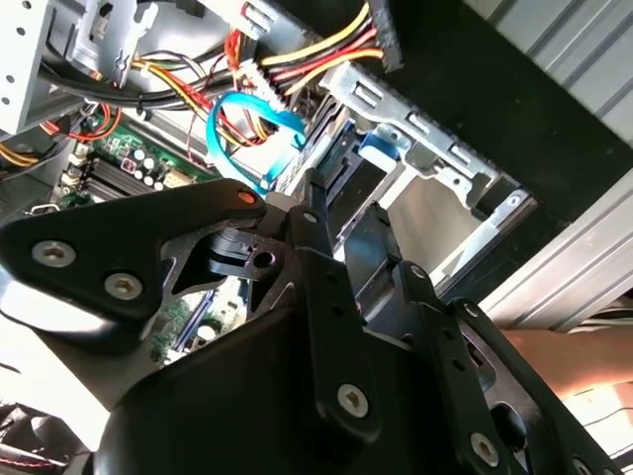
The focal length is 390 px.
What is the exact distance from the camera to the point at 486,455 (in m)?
0.067

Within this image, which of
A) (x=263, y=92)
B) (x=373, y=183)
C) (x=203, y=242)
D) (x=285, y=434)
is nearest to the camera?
(x=285, y=434)

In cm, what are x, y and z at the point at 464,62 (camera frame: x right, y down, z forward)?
(5.2, -6.0, 13.5)

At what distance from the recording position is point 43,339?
2.51 inches

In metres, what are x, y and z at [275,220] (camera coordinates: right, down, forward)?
(-0.012, -0.005, 0.120)

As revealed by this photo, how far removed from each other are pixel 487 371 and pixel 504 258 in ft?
0.264

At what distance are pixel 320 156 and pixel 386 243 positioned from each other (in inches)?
2.61

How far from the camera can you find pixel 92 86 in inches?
9.24

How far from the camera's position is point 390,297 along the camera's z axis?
4.57 inches

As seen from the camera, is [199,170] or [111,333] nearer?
[111,333]

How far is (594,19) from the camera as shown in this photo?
0.913 feet

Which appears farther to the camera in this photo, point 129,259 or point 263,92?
point 263,92

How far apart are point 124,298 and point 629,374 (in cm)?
51.0

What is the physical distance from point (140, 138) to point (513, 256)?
0.284 metres

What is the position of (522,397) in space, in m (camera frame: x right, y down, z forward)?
(0.053, 0.041, 0.098)

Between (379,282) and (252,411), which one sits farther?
(379,282)

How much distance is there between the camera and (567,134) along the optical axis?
146mm

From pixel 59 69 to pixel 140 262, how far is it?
200mm

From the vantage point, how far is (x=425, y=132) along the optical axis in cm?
15.3

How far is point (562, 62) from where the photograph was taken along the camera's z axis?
0.293 meters

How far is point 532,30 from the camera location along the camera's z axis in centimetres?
28.3

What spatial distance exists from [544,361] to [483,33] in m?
0.381

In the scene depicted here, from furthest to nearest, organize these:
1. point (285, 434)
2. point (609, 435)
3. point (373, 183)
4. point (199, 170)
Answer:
1. point (609, 435)
2. point (199, 170)
3. point (373, 183)
4. point (285, 434)
